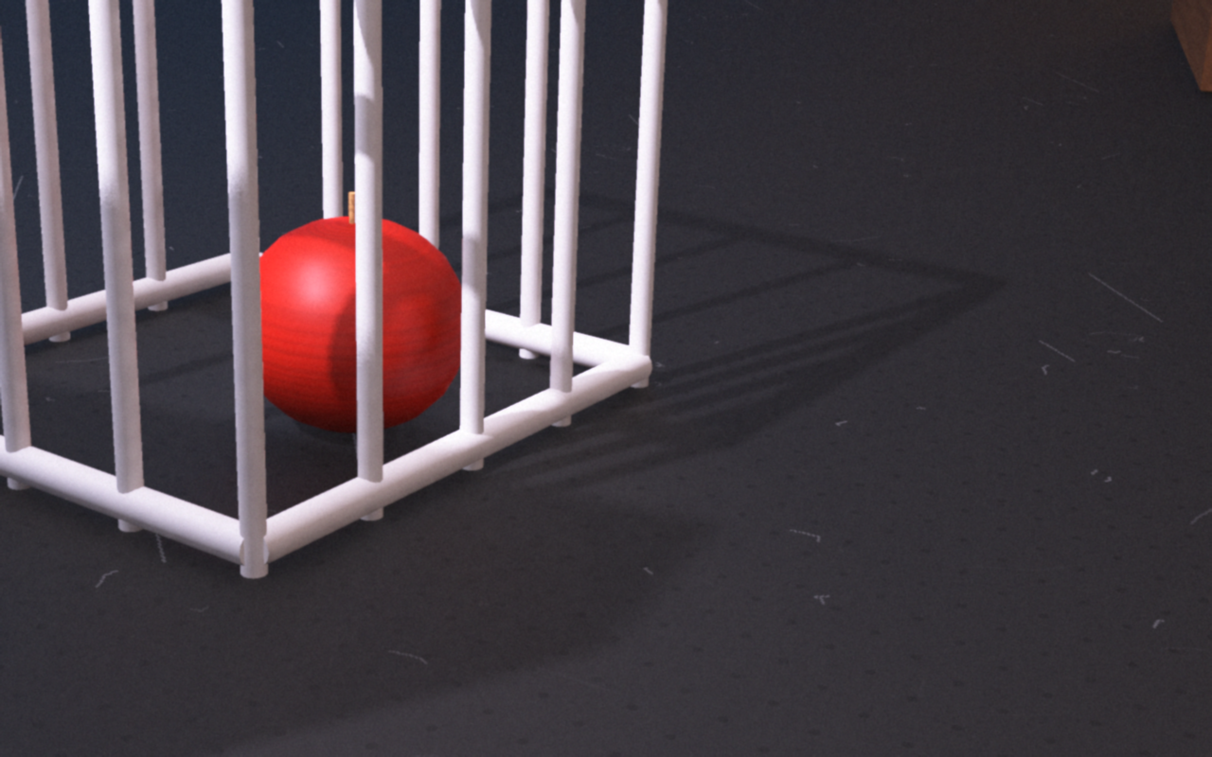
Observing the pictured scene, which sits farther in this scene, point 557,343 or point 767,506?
point 557,343

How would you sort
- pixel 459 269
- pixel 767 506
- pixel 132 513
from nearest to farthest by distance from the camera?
1. pixel 132 513
2. pixel 767 506
3. pixel 459 269

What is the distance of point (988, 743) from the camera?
0.450 meters

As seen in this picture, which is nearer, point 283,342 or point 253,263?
point 253,263

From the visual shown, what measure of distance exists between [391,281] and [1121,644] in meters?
0.250

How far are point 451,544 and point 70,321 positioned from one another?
231 mm

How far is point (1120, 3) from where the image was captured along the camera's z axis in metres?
1.682

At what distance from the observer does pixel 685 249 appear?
2.802 feet

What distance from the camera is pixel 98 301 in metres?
0.710

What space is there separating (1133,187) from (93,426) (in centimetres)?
61.2

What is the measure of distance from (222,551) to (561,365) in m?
0.154

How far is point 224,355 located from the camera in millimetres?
693

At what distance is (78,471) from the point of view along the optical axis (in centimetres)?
55.2

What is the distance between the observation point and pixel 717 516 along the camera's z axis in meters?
0.571

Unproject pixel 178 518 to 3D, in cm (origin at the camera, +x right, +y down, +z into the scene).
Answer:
(-12.3, 4.0, 52.8)

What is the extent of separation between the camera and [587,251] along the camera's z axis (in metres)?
0.845

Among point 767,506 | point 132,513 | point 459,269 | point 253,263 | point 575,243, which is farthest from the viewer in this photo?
point 459,269

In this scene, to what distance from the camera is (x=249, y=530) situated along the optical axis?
51.4 cm

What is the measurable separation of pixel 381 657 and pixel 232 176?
131mm

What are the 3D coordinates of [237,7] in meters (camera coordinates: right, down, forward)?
(-0.093, -0.094, 0.464)

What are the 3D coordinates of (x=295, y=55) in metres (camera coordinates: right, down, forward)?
(-0.216, -0.225, 1.278)

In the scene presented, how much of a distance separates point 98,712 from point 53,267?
0.932ft

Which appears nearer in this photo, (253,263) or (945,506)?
(253,263)
